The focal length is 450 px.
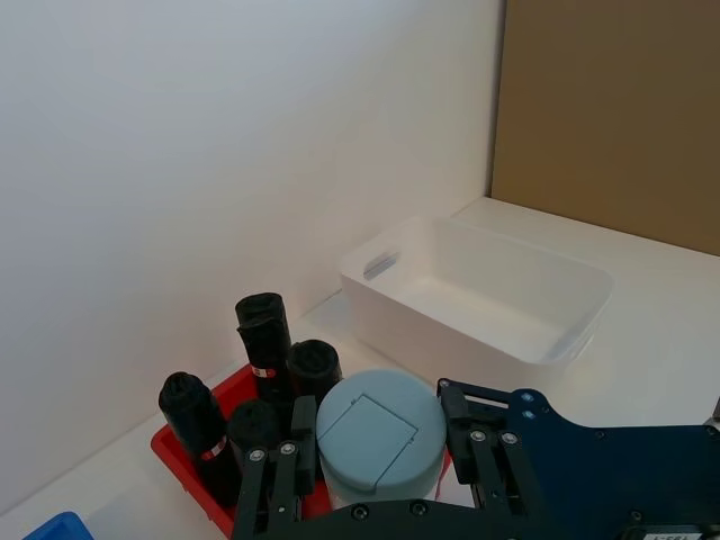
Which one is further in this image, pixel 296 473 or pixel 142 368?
pixel 142 368

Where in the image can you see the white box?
(473,326)

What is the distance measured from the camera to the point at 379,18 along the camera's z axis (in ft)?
1.89

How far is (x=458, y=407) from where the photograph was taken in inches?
6.56

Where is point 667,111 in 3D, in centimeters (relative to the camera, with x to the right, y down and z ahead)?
(45.6, -22.6, 65.5)

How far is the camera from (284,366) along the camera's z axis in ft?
1.47

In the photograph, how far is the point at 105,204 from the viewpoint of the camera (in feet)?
1.34

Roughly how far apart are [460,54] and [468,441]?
2.339ft

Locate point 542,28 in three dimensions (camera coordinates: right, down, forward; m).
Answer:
(0.296, -0.385, 0.719)

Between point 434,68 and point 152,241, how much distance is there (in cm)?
49.5

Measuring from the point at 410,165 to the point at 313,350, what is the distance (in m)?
0.44

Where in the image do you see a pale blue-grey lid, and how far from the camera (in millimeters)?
[381,440], 162 millimeters

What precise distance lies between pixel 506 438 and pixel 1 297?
0.42m

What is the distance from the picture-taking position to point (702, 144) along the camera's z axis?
64.5cm

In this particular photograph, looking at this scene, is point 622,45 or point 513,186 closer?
point 622,45

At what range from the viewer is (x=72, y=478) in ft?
1.51

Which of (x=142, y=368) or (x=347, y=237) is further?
(x=347, y=237)

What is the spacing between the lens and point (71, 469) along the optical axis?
47.0cm

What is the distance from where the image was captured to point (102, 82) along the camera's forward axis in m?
0.37
